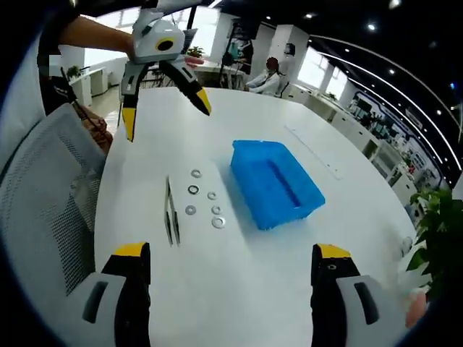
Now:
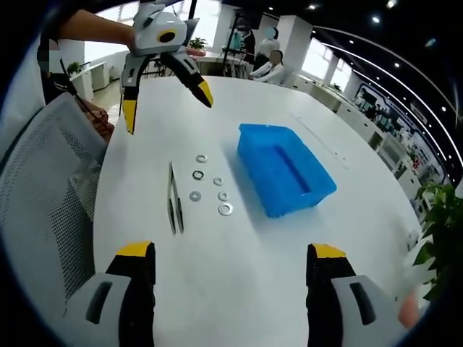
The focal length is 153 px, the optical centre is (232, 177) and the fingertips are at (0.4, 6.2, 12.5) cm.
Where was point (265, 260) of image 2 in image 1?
[256, 270]
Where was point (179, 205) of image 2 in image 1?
[176, 218]
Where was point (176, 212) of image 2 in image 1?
[172, 225]
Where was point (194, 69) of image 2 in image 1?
[193, 77]
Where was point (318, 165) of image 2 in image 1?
[309, 180]
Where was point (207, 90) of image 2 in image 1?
[205, 98]
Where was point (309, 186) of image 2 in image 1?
[299, 201]
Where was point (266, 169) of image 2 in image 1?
[258, 185]
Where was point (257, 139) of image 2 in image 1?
[250, 155]
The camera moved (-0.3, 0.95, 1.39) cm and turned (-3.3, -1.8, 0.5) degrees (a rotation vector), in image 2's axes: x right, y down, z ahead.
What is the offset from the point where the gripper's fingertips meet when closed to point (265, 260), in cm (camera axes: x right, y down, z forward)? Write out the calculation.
Same point in image 1: (256, 270)
Lens distortion: too large to triangulate
Estimated depth ≈ 16.5 cm
Right of the camera ≈ 4.1 cm
Down from the camera ≈ 10.3 cm
Offset = (right, down, depth) − fingertips = (4.1, 10.3, 16.5) − (0.4, 6.2, 12.5) = (3.7, 4.1, 4.0) cm
Would the fingertips close on that exact spot? no
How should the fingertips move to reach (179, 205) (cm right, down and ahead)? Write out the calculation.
Same point in image 1: (176, 218)
Lens distortion: small
Corrected for the turn = (176, 218) rotated by (3.3, 1.8, -0.5) degrees = (182, 209)
Shift in y = 209 − 205 = 4 px, too small to triangulate
Estimated depth ≈ 19.2 cm
Right of the camera ≈ -7.0 cm
Down from the camera ≈ 3.7 cm
Offset = (right, down, depth) − fingertips = (-7.0, 3.7, 19.2) − (0.4, 6.2, 12.5) = (-7.4, -2.5, 6.7) cm
Would the fingertips close on that exact spot? no
